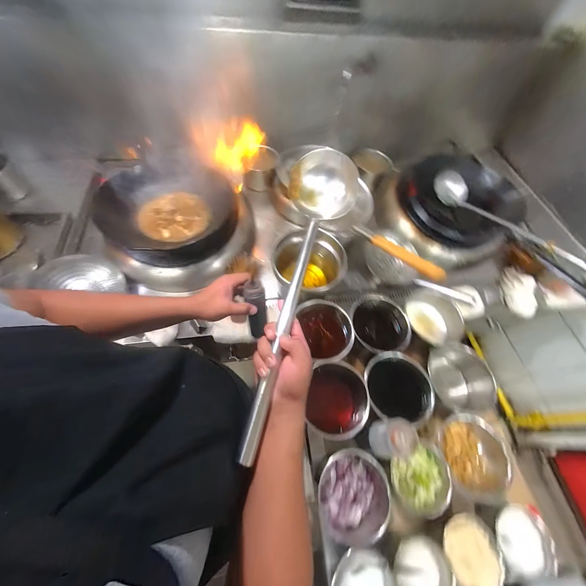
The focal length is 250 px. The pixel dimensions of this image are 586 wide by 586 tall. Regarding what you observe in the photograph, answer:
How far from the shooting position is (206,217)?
3.078 feet

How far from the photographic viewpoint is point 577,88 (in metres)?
1.02

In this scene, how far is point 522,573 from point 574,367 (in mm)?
990

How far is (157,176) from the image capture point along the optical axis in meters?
0.93

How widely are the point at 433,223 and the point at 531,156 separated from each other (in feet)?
2.31

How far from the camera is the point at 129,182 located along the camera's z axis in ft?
2.98

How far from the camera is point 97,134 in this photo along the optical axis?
100.6cm

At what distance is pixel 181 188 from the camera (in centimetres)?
95.0

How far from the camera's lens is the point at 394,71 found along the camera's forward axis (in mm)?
1062

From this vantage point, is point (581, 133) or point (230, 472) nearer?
point (230, 472)

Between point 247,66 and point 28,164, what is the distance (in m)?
1.02

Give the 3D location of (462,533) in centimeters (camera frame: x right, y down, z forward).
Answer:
(37.0, 52.6, 54.9)

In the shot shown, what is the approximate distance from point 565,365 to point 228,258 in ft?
5.09

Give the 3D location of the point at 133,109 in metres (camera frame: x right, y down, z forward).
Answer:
(-0.593, -0.682, 0.934)

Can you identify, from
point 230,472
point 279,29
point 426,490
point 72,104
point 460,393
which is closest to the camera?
point 230,472

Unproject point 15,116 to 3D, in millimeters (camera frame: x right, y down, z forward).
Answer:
(-1045, -665, 947)

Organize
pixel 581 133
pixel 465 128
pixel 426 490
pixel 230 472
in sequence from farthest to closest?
pixel 465 128 → pixel 581 133 → pixel 426 490 → pixel 230 472

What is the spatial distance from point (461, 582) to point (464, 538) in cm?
7.1

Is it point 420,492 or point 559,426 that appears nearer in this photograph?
point 420,492

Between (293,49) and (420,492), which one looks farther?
(293,49)

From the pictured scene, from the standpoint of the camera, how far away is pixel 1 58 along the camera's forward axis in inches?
32.84

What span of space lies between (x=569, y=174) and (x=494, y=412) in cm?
126.2

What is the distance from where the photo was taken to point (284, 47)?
0.91 meters
